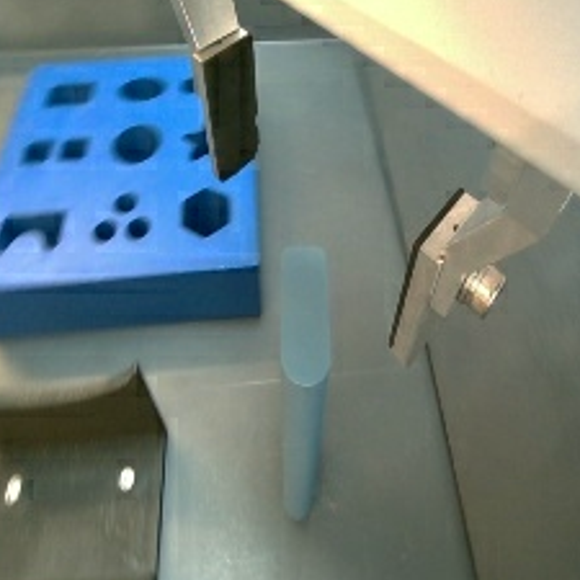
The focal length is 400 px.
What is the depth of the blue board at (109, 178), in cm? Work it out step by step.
True size ≈ 23.1 cm
Edge pixels: (100, 63), (121, 322)
Size in pixels = sqrt((121 - 100)^2 + (322 - 63)^2) = 260 px
Distance = focal length * true size / size in pixels = 400 * 23.1 / 260 = 35.5 cm
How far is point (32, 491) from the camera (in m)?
0.272
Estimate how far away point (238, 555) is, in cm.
26.3
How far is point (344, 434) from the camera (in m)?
0.301
